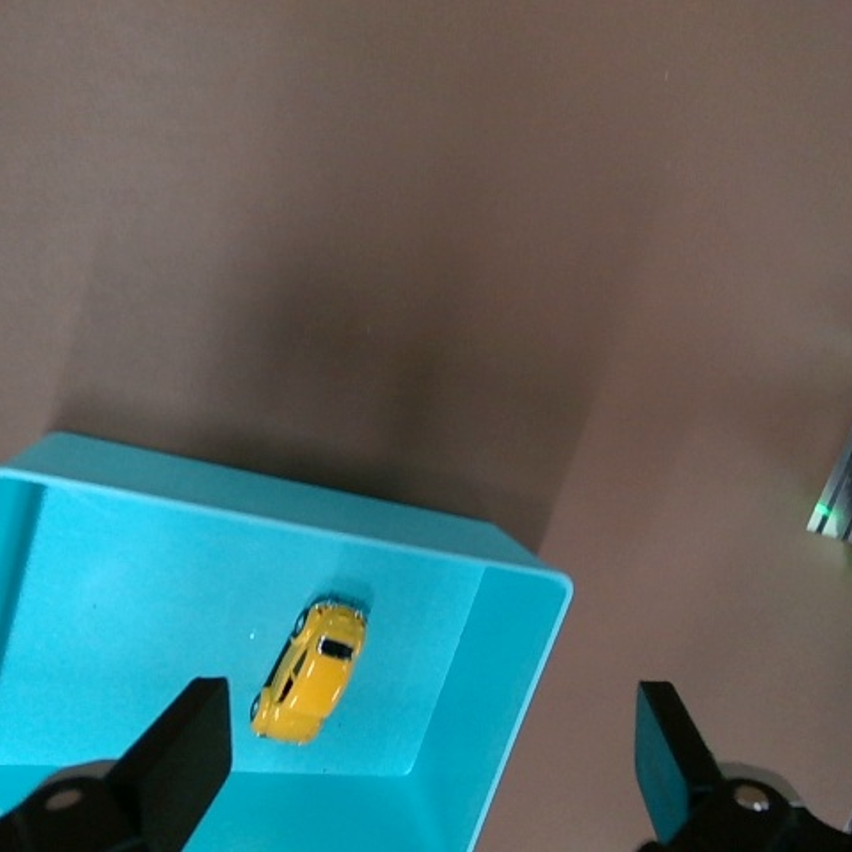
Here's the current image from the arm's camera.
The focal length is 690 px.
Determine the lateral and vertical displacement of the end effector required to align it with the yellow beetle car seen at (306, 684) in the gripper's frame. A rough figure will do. Left: 10cm, then down: 13cm.
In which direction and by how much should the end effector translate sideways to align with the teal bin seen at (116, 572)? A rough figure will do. Left: 22cm.
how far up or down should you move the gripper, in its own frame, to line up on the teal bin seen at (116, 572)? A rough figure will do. Down: 5cm.
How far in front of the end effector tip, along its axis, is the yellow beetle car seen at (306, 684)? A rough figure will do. Approx. 28cm.
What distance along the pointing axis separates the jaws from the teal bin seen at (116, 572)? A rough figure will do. Approx. 26cm.
